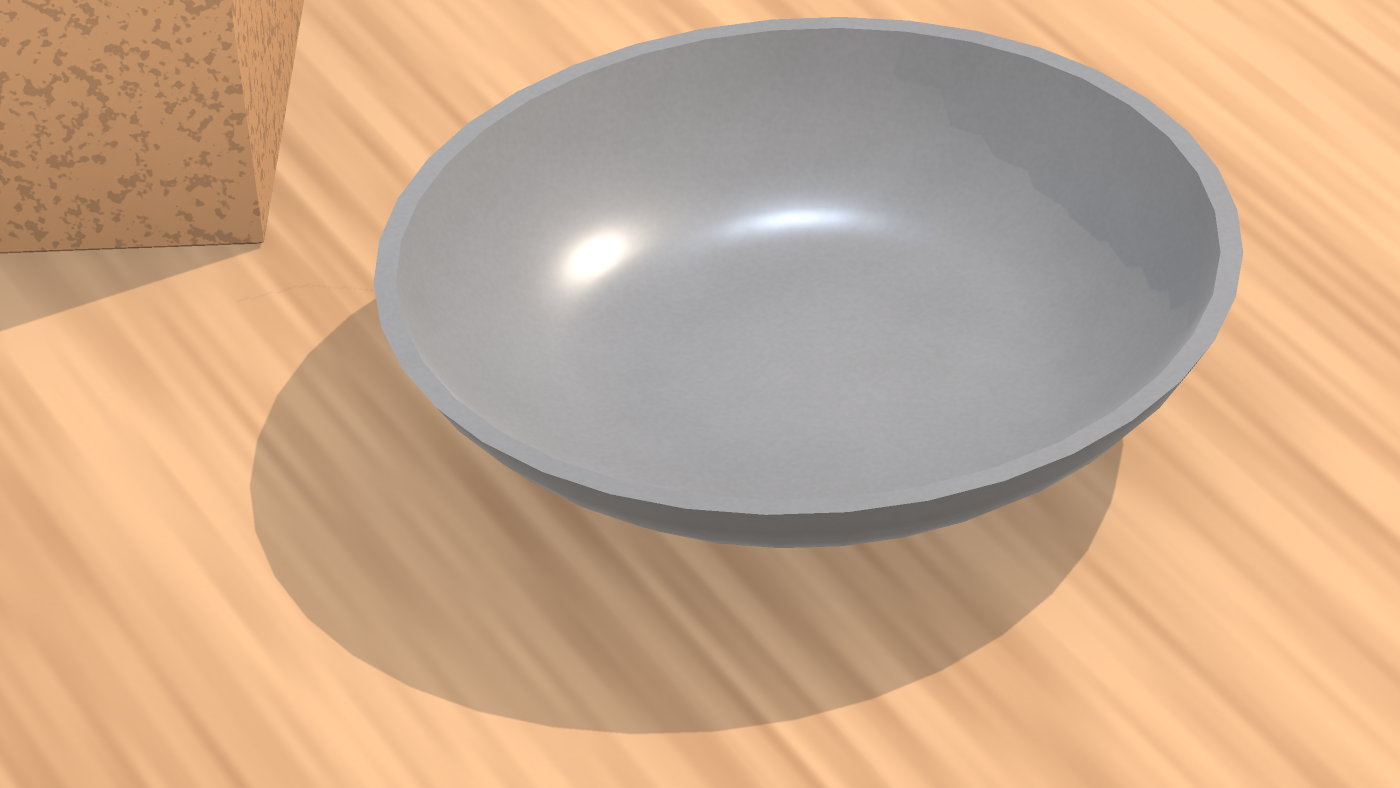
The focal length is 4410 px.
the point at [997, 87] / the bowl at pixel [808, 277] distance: 39mm
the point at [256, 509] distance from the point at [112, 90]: 72mm
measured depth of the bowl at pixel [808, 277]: 619mm
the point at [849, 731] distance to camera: 547mm
